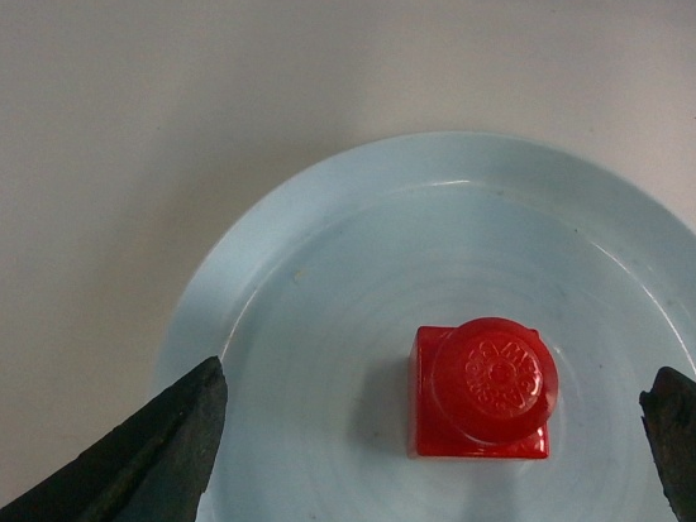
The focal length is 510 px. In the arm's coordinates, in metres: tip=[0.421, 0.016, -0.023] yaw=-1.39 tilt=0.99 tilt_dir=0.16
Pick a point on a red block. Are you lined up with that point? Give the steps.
Red block: pixel (484, 388)
Going straight down, the gripper lands at: (430, 383)
Gap right in the picture ~ 0.011 m
Gap up in the picture ~ -0.002 m
Picture right, in the arm's axes = (cos(yaw), sin(yaw)) = (cos(-1.39), sin(-1.39)) = (0.180, -0.984)
Picture up, in the arm's axes = (-sin(yaw), cos(yaw)) = (0.984, 0.180)
Move = gap right * picture right + gap up * picture up = 0.011 * (0.180, -0.984) + (-0.002) * (0.984, 0.180) = (0.000, -0.011) m
New position = tip + move = (0.421, 0.016) + (0.000, -0.011) = (0.421, 0.005) m
Distance to move = sqrt(0.000**2 + (-0.011)**2) = 0.011 m
Lined up (within 0.02 m)? 0.011 < 0.02, so yes
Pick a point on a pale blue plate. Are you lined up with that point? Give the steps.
Pale blue plate: pixel (295, 277)
Going straight down, the gripper lands at: (430, 383)
Gap right in the picture ~ -0.040 m
Gap up in the picture ~ 0.044 m
Picture right, in the arm's axes = (cos(yaw), sin(yaw)) = (cos(-1.39), sin(-1.39)) = (0.180, -0.984)
Picture up, in the arm's axes = (-sin(yaw), cos(yaw)) = (0.984, 0.180)
Move = gap right * picture right + gap up * picture up = -0.040 * (0.180, -0.984) + 0.044 * (0.984, 0.180) = (0.036, 0.047) m
New position = tip + move = (0.421, 0.016) + (0.036, 0.047) = (0.457, 0.063) m
Distance to move = sqrt(0.036**2 + 0.047**2) = 0.059 m
Lined up (within 0.02 m)? 0.059 >= 0.02, so no
